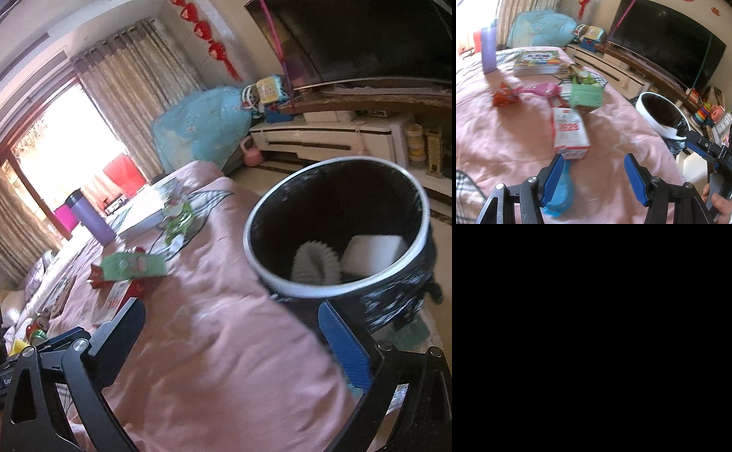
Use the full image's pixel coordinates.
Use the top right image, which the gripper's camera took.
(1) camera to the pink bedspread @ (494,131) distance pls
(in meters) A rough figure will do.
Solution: roughly 0.17 m
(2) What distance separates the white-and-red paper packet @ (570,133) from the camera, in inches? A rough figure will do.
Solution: roughly 7 in
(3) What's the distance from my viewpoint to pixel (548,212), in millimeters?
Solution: roughly 106 mm
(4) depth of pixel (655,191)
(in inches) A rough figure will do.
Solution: roughly 2 in
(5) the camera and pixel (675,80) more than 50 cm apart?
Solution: yes
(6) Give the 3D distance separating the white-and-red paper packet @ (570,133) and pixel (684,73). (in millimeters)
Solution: roughly 1252 mm
